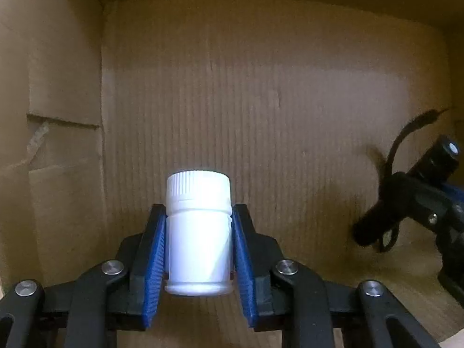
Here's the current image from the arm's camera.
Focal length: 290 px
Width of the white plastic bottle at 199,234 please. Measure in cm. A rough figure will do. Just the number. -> 2
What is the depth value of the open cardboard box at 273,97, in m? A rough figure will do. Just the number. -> 0.17
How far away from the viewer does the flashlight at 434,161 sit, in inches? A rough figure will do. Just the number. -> 4
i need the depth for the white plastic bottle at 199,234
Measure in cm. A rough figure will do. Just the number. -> 10
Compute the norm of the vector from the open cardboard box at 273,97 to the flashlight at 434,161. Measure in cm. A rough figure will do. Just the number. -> 10
